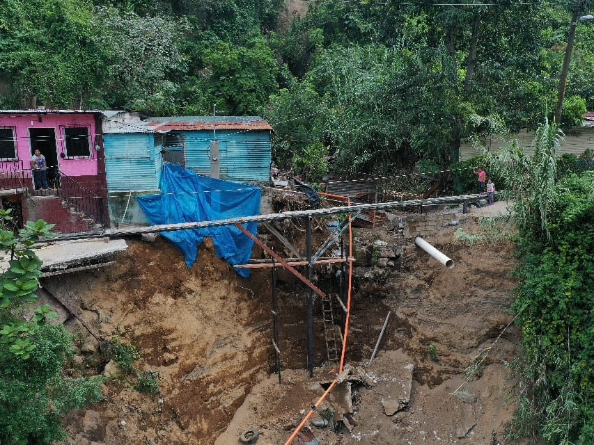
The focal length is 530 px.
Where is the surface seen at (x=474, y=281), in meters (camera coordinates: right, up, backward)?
(5.06, -1.68, -15.05)

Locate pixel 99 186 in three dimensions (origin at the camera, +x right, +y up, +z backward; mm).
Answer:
(-5775, 1048, -15637)

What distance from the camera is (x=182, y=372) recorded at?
14146 mm

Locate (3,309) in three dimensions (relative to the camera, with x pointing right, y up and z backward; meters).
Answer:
(-4.93, -1.47, -9.03)

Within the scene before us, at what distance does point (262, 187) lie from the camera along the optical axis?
665 inches

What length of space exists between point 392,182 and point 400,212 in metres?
1.61

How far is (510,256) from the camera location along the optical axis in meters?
14.5

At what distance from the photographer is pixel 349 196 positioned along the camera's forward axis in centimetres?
1869

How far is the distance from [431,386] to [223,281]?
6.66 m

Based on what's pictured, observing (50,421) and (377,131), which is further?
(377,131)

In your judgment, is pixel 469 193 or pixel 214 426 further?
pixel 469 193

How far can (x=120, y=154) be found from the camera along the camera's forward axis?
50.6ft

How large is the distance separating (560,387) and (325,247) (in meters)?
6.54

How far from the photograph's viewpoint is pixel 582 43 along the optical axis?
26.1 meters

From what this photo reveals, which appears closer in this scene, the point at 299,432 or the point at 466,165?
the point at 299,432

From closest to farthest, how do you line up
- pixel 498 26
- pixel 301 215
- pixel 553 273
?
pixel 553 273 → pixel 301 215 → pixel 498 26

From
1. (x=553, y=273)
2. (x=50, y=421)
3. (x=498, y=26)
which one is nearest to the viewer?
(x=50, y=421)

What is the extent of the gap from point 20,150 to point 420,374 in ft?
43.1

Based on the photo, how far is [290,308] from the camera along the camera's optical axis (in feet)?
54.9

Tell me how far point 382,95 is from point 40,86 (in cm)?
1296

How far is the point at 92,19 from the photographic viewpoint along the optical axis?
2179cm

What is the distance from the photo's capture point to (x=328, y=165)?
21.7m

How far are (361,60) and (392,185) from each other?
8396 mm
